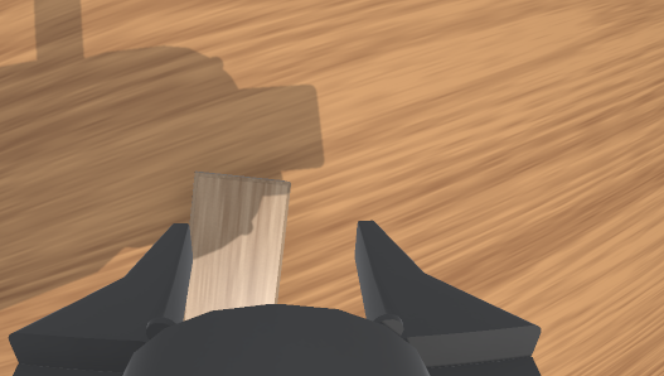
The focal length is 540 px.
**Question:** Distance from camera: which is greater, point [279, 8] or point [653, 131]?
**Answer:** Point [653, 131].

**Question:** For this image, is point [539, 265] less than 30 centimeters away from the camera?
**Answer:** Yes.

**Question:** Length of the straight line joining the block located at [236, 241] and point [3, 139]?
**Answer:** 10.0 centimeters.

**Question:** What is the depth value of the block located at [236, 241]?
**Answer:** 18.8 centimeters.

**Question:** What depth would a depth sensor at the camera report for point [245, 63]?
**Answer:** 20.3 centimeters.

